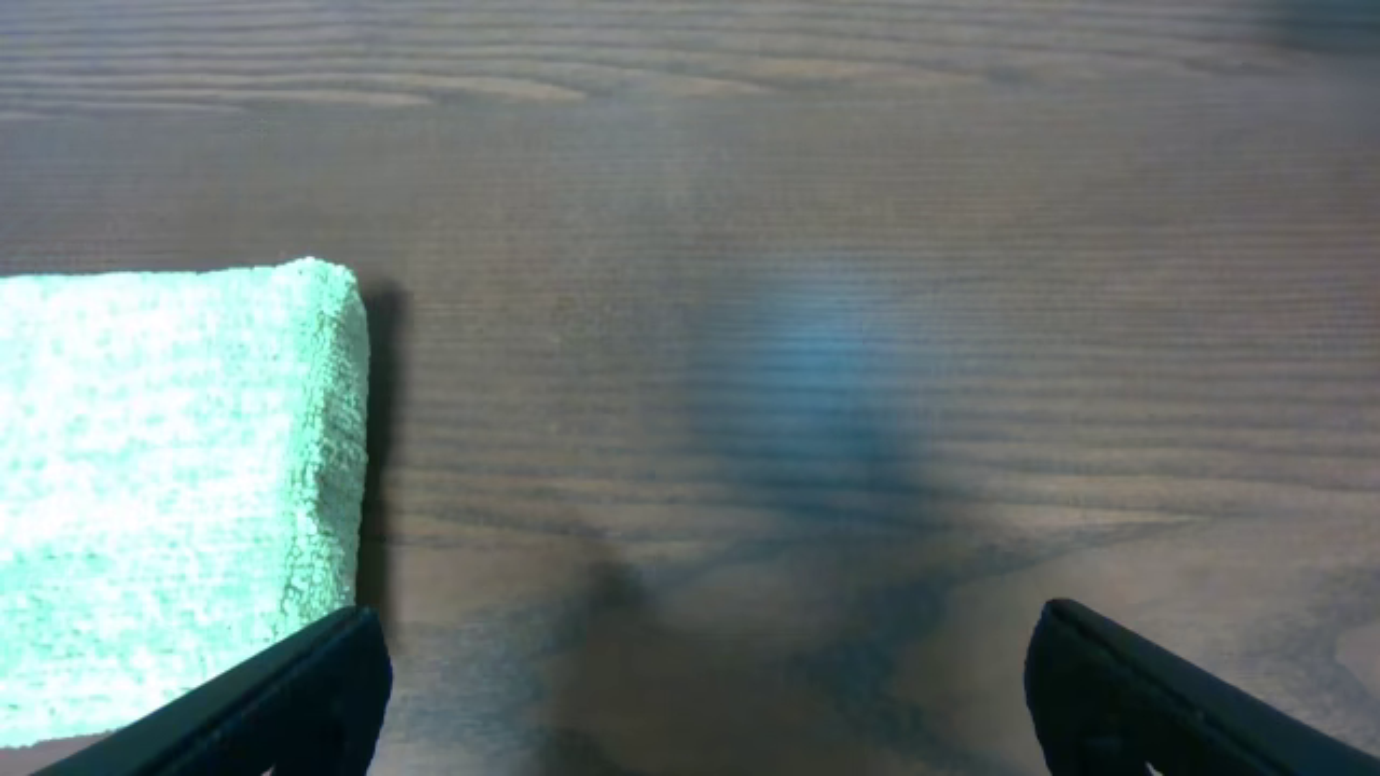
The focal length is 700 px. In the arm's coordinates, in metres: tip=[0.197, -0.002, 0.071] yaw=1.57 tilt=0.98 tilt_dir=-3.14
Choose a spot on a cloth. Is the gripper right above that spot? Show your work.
Cloth: pixel (184, 378)
Where the gripper would land: (693, 705)
Error right in the image ≈ -0.125 m
Error up in the image ≈ 0.068 m
Image right, in the arm's axes = (cos(yaw), sin(yaw)) = (cos(1.57), sin(1.57)) = (0.001, 1.000)
Image up, in the arm's axes = (-sin(yaw), cos(yaw)) = (-1.000, 0.001)
Move = error right * image right + error up * image up = -0.125 * (0.001, 1.000) + 0.068 * (-1.000, 0.001) = (-0.068, -0.125) m
Goal = tip + move = (0.197, -0.002) + (-0.068, -0.125) = (0.129, -0.127) m
Distance to move = sqrt((-0.068)^2 + (-0.125)^2) = 0.142 m
Lined up (within 0.02 m)? 0.142 >= 0.02, so no
